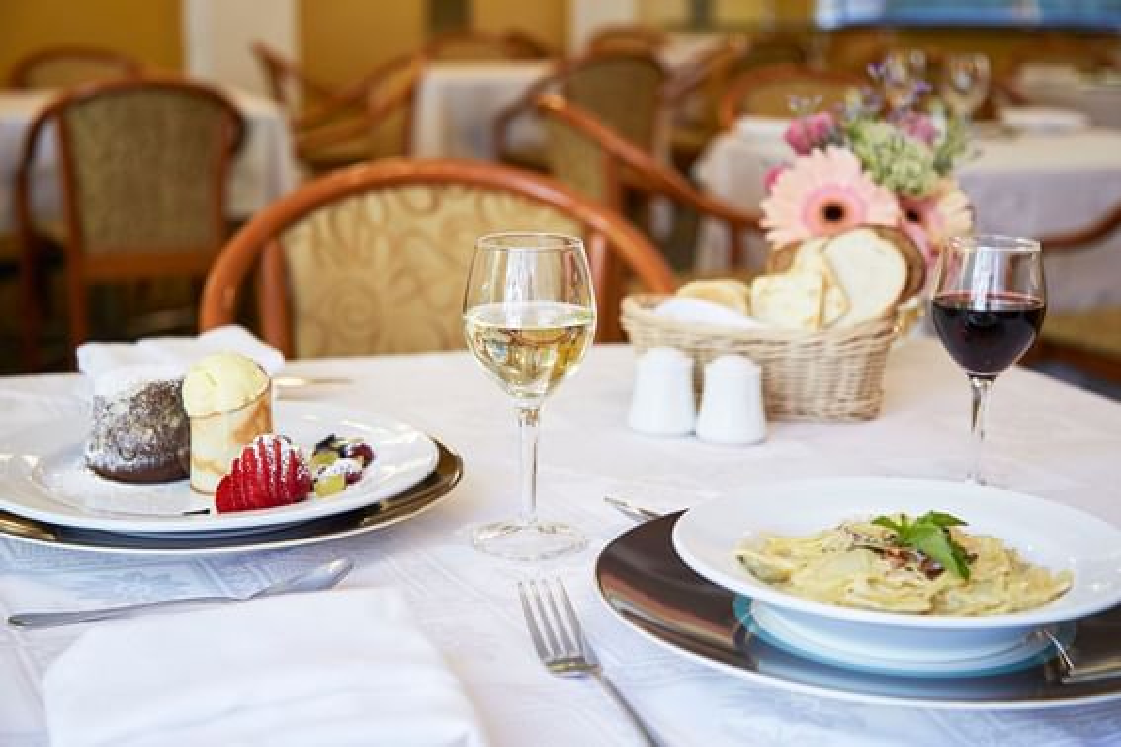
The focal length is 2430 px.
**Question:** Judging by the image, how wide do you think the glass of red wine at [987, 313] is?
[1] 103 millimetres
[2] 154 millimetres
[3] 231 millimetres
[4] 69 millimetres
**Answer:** 4

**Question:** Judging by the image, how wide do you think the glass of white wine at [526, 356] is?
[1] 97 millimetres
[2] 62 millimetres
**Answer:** 2

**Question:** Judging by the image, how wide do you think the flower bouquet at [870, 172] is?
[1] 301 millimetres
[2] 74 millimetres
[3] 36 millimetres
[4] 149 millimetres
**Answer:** 4

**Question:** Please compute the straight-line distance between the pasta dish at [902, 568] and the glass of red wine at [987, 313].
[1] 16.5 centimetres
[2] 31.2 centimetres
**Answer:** 2

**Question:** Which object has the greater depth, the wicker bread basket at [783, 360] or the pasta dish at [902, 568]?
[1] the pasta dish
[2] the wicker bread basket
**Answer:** 2

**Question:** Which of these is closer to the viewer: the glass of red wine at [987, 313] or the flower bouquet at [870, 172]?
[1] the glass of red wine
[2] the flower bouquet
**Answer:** 1

